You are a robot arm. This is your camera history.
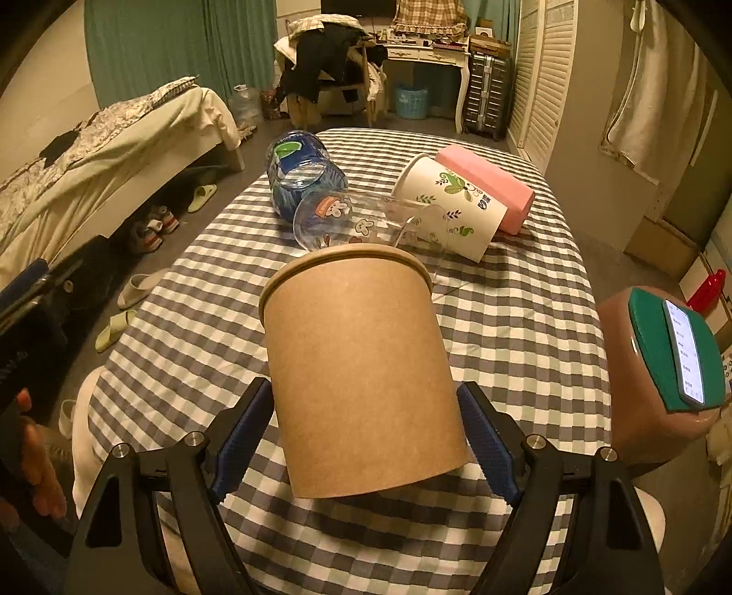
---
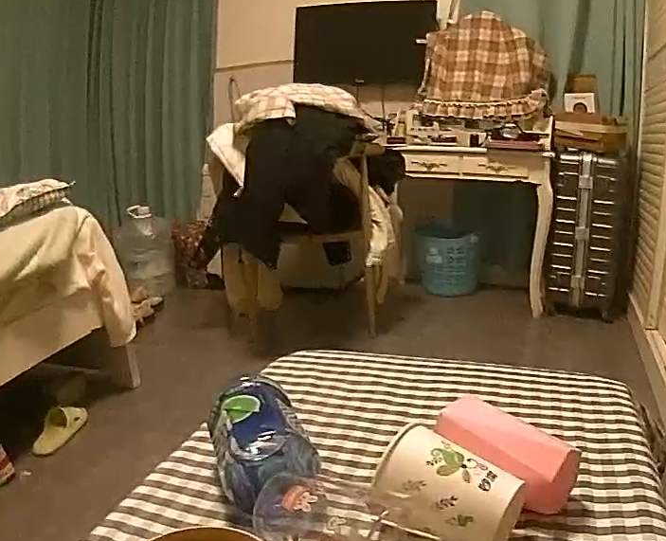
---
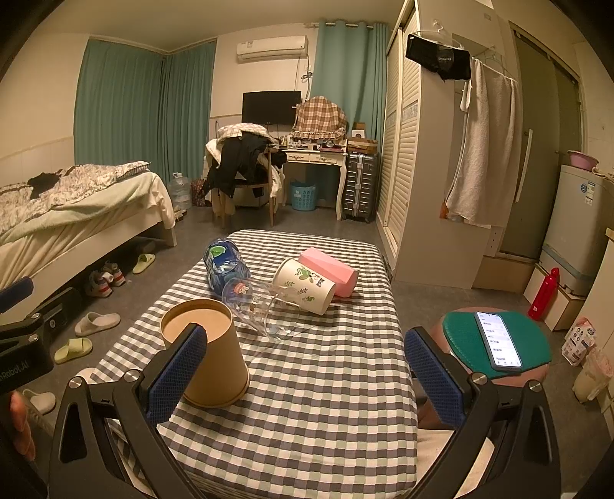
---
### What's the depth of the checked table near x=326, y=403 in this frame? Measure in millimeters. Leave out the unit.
211

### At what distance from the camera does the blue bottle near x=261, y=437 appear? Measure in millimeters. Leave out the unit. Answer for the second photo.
364

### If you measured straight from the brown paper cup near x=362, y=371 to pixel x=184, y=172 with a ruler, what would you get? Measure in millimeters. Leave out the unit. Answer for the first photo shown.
2000

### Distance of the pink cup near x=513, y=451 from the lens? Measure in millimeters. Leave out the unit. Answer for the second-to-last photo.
347

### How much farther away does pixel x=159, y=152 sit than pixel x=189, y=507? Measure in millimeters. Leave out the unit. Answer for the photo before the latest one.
3056

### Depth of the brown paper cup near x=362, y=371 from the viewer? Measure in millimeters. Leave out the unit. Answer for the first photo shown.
85

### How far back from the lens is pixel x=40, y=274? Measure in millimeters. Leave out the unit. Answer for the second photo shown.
1380

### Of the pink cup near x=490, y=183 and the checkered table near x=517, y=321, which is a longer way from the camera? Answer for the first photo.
pink cup

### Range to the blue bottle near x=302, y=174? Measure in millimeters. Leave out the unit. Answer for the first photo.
204

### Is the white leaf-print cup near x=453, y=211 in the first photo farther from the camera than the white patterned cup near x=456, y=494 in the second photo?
No

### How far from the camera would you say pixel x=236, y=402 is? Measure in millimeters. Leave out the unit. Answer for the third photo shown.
202

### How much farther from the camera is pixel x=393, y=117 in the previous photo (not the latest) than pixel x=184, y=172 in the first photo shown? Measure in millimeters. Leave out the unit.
1355

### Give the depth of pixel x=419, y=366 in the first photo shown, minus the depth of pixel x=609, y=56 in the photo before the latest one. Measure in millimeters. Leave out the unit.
-2271

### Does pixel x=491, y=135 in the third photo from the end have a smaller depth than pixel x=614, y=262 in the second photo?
Yes

